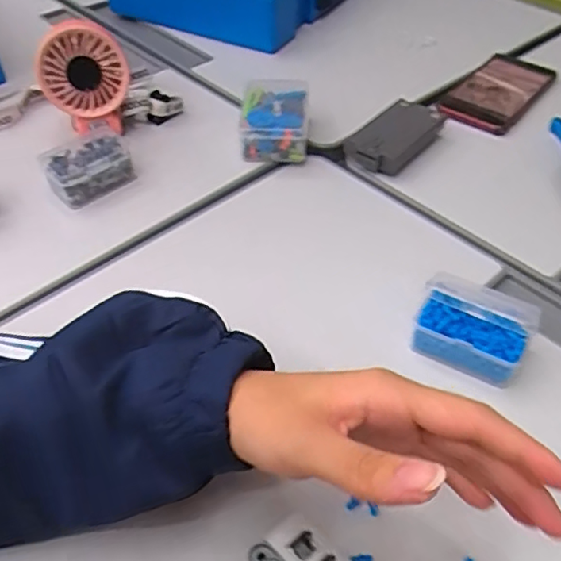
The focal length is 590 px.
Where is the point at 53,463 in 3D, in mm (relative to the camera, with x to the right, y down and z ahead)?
(-109, 88, 279)

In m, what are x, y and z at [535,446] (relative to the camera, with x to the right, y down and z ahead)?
(0.103, 0.067, 0.235)

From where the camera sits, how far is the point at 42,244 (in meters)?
0.52

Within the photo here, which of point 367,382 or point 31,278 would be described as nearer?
point 367,382

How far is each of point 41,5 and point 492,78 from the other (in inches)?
24.03

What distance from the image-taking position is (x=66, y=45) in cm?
53.6

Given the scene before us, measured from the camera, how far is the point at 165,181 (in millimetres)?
542

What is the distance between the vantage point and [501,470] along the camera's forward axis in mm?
248

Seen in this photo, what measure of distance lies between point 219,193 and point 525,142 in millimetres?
308

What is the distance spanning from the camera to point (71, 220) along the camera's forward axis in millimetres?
520

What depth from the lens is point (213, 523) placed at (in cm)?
33.1

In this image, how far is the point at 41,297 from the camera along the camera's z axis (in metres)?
0.45

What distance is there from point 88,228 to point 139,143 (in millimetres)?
110

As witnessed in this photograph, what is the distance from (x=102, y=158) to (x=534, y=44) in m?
0.56

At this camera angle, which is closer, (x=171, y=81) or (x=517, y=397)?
(x=517, y=397)

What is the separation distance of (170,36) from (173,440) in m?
0.65

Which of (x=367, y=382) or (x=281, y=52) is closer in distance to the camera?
(x=367, y=382)

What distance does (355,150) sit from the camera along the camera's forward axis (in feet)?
1.81

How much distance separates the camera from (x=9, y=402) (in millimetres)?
290

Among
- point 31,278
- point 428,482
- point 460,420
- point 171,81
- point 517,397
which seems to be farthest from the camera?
point 171,81

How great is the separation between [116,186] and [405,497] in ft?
1.37

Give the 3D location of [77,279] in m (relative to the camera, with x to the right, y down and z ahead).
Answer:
(-0.160, 0.000, 0.461)

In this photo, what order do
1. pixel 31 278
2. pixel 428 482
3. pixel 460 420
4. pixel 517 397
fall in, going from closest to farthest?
pixel 428 482, pixel 460 420, pixel 517 397, pixel 31 278
